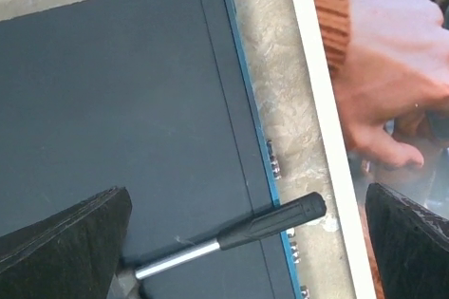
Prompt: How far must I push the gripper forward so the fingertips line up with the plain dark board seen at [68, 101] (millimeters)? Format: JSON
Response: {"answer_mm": 125}

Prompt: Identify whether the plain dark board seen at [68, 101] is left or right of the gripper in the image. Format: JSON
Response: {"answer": "left"}

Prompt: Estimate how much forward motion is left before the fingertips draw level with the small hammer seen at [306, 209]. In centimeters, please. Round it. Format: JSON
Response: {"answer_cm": 7}

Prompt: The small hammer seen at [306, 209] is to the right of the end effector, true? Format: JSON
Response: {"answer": true}

